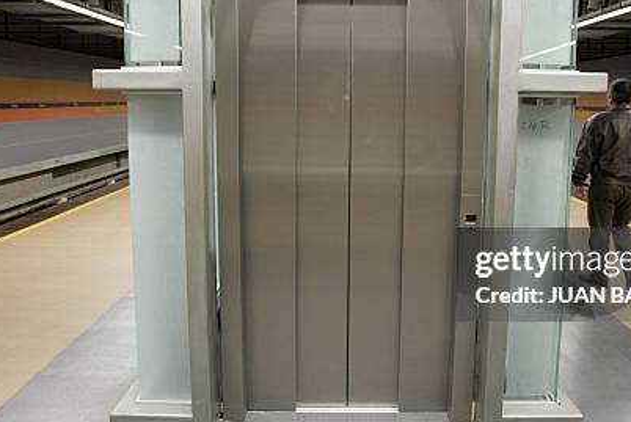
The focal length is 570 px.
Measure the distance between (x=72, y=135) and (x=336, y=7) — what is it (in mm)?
11837

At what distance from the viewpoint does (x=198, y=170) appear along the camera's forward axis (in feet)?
8.85

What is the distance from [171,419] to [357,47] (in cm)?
203

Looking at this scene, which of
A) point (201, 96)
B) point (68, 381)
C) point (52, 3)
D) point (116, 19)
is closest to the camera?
point (201, 96)

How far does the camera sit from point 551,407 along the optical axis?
289 centimetres

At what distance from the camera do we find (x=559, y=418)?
9.20ft

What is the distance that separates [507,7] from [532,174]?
2.75ft

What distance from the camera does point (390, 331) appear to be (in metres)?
3.01

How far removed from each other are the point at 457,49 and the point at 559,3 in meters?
0.53

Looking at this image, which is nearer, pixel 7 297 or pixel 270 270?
pixel 270 270

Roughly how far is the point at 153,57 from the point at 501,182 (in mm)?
1754

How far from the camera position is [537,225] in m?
2.82

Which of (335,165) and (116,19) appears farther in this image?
(116,19)

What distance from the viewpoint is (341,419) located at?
3.02 meters

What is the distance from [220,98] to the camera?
275 cm

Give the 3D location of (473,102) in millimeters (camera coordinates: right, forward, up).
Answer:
(754, 2658, 517)

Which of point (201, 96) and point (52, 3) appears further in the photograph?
point (52, 3)

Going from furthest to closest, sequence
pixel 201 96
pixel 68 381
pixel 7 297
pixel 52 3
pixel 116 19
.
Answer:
pixel 116 19 > pixel 52 3 > pixel 7 297 > pixel 68 381 > pixel 201 96

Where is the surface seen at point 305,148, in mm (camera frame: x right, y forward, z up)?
(-47, 2860, 314)

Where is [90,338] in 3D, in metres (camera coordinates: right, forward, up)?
(-1.53, 4.19, -0.86)

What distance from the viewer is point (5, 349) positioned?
4056 mm

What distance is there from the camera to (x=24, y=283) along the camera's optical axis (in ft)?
17.9

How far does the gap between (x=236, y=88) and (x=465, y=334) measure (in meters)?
1.65
